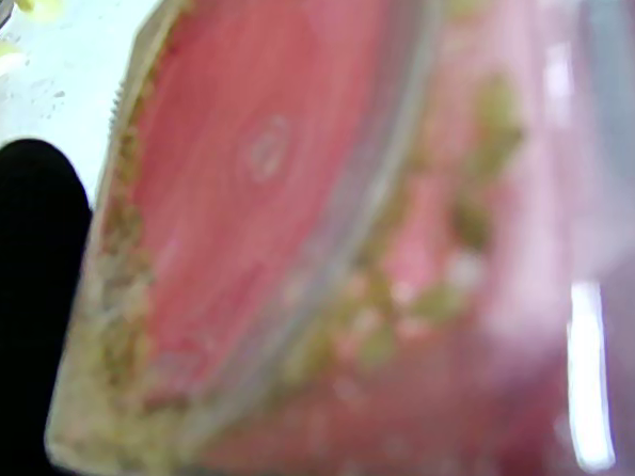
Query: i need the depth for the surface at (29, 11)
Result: 59.3 cm.
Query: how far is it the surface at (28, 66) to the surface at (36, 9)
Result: 6.1 cm.
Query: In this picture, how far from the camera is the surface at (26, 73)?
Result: 58.6 cm.
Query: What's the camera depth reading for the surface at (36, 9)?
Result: 59.6 cm.
